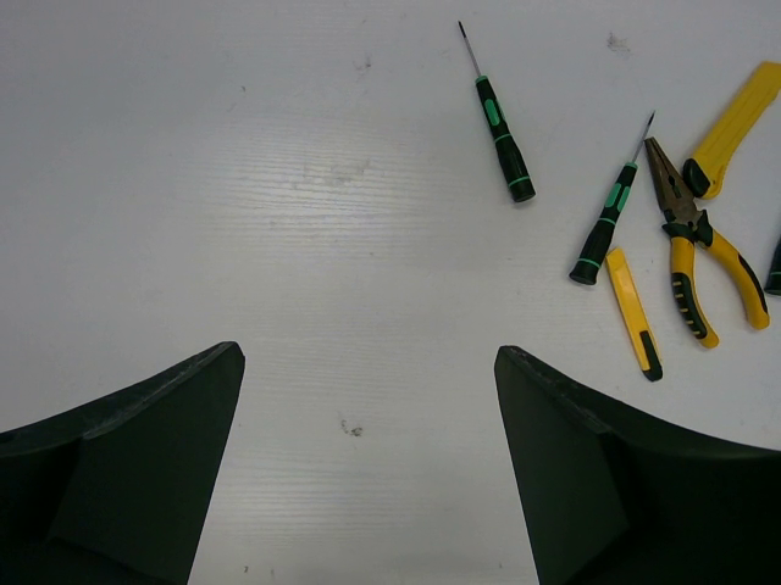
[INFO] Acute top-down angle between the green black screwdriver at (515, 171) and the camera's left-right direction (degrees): 71
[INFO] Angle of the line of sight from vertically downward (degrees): 4
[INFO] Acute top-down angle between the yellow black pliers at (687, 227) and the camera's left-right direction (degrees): 70
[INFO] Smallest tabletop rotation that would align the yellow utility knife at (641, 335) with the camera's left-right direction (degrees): 71
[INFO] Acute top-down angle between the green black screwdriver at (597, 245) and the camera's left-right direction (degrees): 62
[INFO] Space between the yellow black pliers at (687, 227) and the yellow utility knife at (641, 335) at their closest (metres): 0.023
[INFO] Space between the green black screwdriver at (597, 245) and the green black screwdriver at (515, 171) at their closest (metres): 0.049
